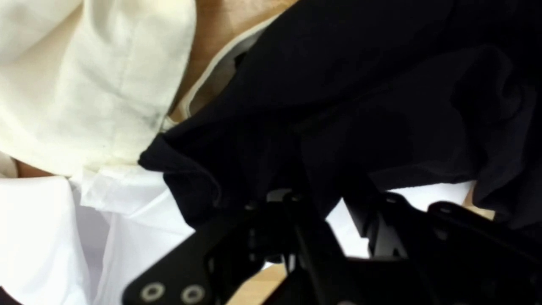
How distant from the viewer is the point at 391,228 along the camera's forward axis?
0.353ft

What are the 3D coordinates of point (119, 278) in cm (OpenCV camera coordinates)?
(-12.1, 9.9, 24.6)

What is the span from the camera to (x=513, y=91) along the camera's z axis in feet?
0.485

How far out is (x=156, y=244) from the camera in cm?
26.0

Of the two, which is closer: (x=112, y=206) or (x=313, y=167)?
(x=313, y=167)

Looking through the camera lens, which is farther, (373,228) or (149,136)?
(149,136)

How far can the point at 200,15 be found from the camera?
0.562ft

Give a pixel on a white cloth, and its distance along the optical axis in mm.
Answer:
[139,242], 256 mm

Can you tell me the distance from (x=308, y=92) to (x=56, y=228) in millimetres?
207

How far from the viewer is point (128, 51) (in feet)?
0.484

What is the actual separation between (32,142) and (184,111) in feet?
0.395

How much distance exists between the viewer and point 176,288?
79 mm

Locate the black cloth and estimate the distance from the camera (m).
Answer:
(338, 106), 0.151 m

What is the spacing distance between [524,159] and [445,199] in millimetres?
64

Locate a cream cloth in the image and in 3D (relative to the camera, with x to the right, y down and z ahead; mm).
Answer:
[126,80], at (-74, -37, 159)

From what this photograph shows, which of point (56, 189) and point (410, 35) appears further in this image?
point (56, 189)

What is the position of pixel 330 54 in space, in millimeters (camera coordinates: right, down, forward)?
(25, -41, 131)

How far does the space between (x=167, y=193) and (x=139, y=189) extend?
19 mm

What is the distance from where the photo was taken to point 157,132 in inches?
7.37

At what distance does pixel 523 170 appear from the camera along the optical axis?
0.575 feet
